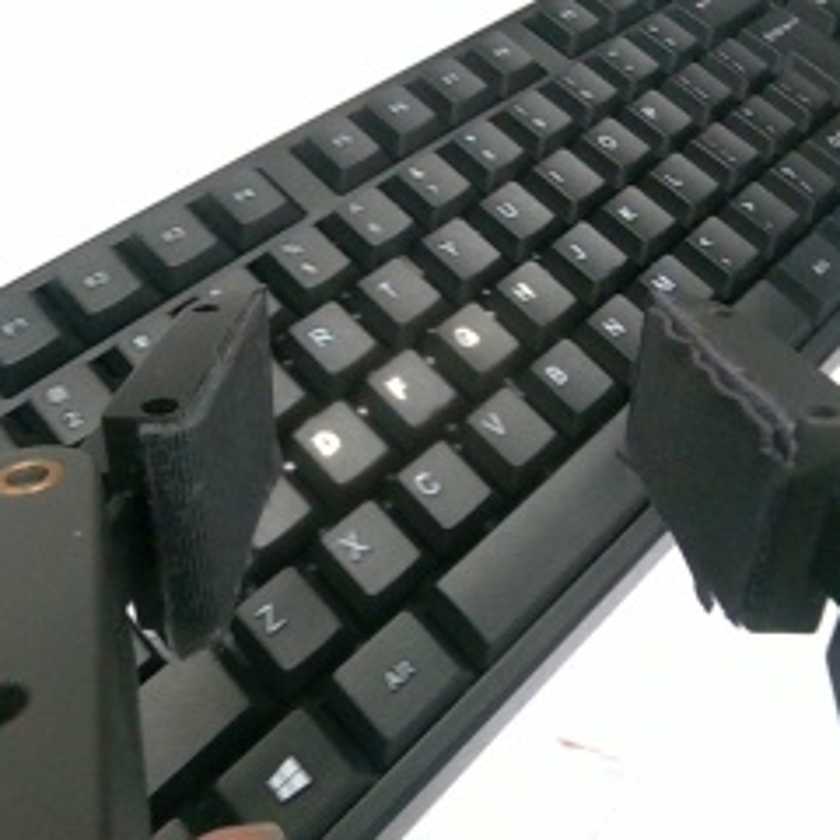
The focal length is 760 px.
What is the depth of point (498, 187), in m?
0.18
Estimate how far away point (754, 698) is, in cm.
14.9
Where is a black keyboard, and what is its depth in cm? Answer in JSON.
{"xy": [733, 148], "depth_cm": 19.5}
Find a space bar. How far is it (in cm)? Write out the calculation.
Pixel: (523, 565)
Opposite edges: (520, 511), (579, 570)
Size in pixels = √((579 - 520)² + (570 - 511)²) = 83 px
Actual size ≈ 1.5 cm
Distance = focal length × actual size / size in pixels = 760 × 1.5 / 83 = 13.7 cm
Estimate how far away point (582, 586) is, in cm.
14.3
